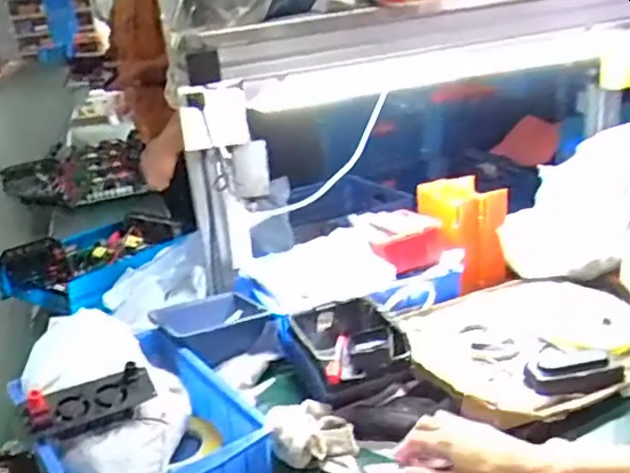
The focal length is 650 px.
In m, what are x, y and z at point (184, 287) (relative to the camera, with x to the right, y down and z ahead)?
(-0.214, 0.083, 1.049)

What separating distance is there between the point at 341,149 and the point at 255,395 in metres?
0.406

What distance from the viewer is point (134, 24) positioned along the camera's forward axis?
205.2cm

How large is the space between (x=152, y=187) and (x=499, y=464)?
1308 mm

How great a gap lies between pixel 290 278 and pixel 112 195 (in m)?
0.855

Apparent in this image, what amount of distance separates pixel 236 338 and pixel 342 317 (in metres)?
0.142

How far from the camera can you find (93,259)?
1.140 meters

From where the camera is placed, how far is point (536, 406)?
705mm

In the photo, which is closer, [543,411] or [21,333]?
[543,411]

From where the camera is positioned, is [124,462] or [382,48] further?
[382,48]

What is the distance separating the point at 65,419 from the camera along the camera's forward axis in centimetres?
65.7

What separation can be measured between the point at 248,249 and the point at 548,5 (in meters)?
0.524

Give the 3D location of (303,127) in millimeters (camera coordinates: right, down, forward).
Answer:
(-17, -150, 888)

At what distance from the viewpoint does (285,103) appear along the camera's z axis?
31.46 inches

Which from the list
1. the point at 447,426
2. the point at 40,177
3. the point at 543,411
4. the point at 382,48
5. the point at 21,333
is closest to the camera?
the point at 447,426

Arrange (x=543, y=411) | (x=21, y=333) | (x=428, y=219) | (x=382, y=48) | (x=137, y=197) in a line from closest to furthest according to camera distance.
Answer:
(x=543, y=411) → (x=382, y=48) → (x=428, y=219) → (x=21, y=333) → (x=137, y=197)

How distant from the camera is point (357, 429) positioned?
28.36 inches

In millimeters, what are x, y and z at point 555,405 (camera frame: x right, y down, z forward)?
(257, 181, 708)

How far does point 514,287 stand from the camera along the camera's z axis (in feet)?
3.055

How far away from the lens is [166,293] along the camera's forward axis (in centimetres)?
99.2

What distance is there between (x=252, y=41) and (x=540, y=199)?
0.506 m

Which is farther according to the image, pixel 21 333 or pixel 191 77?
pixel 21 333

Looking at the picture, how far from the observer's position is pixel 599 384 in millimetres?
723
